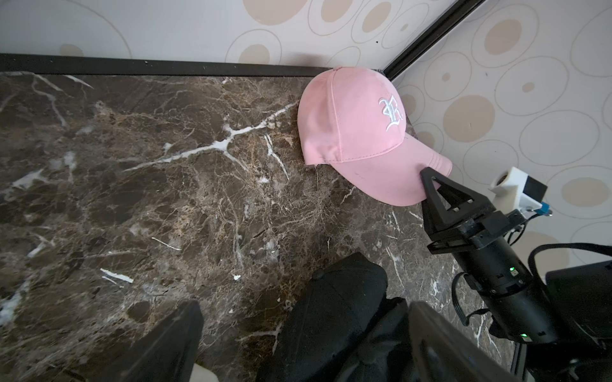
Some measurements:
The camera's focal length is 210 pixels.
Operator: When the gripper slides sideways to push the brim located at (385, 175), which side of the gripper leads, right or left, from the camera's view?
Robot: Right
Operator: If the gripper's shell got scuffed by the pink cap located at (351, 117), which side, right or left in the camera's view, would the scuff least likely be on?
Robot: Left
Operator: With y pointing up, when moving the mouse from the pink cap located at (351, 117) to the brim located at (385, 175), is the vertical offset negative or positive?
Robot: Negative
